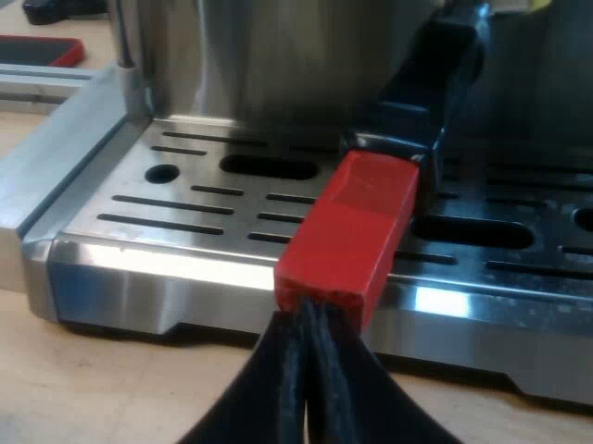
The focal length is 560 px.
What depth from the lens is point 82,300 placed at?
26.9 centimetres

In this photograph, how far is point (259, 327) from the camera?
0.25 m

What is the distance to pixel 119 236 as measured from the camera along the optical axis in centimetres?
27.3

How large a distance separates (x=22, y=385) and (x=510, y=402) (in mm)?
232

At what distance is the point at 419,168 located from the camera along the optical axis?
0.520 ft

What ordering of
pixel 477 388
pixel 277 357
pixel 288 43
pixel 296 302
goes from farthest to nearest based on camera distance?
pixel 288 43 → pixel 477 388 → pixel 296 302 → pixel 277 357

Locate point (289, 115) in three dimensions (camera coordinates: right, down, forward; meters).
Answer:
(-0.009, -0.068, 0.329)

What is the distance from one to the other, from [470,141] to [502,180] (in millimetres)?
36

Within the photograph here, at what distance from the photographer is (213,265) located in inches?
10.12

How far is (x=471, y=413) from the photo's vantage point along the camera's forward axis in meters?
0.26

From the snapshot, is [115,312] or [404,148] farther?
[115,312]

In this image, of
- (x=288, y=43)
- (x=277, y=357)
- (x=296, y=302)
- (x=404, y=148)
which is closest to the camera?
(x=277, y=357)

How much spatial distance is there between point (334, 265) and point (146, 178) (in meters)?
0.20

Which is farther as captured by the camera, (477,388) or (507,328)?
(477,388)

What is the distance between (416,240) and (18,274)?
0.21 metres

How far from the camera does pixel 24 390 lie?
277 mm

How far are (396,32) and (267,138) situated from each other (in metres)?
0.09

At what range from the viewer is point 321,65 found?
30.5 cm

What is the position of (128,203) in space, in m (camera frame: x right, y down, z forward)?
(-0.091, -0.015, 0.293)

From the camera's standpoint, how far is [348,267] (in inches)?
5.07

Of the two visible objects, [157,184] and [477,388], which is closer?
[477,388]

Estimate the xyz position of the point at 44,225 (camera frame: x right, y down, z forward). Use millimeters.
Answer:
(-131, -3, 288)

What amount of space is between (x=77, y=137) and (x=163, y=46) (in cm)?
8.5
